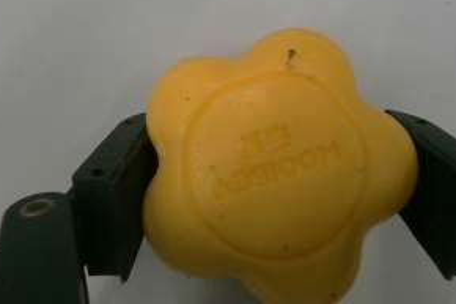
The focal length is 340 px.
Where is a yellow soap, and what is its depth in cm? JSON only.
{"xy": [288, 161], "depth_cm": 6.2}
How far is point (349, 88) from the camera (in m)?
0.068
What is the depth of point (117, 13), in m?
0.114
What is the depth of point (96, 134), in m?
0.108
